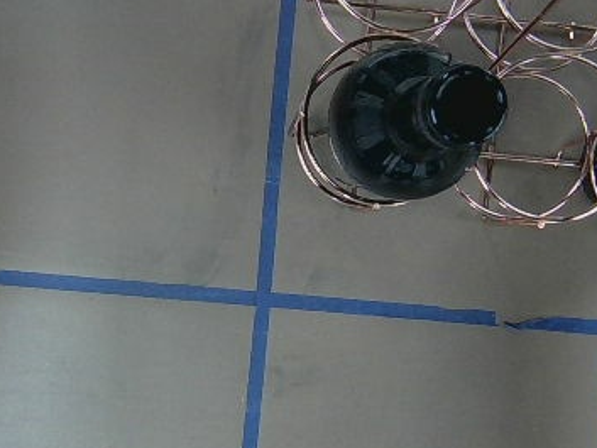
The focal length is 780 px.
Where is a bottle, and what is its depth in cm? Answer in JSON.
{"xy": [415, 114], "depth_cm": 27.7}
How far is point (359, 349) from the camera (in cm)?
51.7
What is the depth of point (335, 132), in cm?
36.1
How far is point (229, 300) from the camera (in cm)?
51.5
